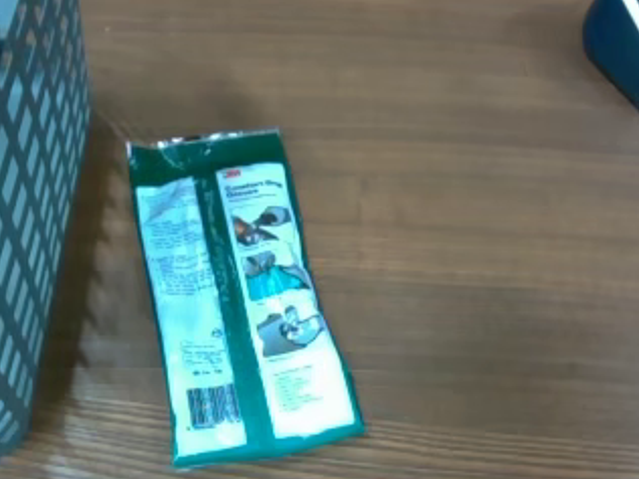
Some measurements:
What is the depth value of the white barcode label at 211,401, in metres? Looks like 0.472 metres.
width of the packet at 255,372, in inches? Probably around 4.8 inches.
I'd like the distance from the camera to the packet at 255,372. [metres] 0.484 metres, roughly.
